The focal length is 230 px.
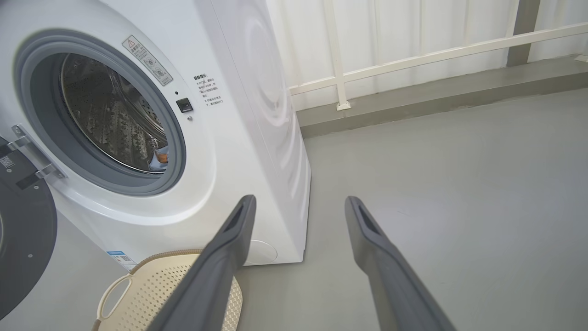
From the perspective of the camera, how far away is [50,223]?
18.02 inches

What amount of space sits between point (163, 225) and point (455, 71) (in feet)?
4.31

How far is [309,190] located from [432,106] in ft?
2.13

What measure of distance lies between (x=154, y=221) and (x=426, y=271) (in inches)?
23.91

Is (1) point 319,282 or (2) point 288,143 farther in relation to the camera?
(2) point 288,143

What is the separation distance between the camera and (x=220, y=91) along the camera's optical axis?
0.32 metres

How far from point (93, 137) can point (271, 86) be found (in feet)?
1.45

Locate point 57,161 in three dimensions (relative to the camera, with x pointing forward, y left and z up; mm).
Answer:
(465, 511, 16)

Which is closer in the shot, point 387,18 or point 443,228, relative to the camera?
point 443,228

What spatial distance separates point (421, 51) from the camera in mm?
952

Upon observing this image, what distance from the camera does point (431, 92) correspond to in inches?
37.90

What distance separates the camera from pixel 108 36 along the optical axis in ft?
1.00

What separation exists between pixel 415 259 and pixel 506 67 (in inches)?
41.37

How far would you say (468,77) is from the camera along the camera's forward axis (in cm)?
97.1

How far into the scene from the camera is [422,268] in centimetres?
47.0

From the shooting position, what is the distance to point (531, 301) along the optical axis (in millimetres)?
348

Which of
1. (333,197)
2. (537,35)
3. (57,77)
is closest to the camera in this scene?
(57,77)

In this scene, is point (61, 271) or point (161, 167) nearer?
point (161, 167)

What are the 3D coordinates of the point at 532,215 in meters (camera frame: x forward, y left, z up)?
(0.469, -0.525, -0.101)

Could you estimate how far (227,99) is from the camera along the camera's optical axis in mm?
321

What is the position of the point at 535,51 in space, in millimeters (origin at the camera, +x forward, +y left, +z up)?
(929, -1082, 526)

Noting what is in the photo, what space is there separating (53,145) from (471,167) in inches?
40.98

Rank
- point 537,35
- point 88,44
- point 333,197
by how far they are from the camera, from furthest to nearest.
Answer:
point 537,35
point 333,197
point 88,44
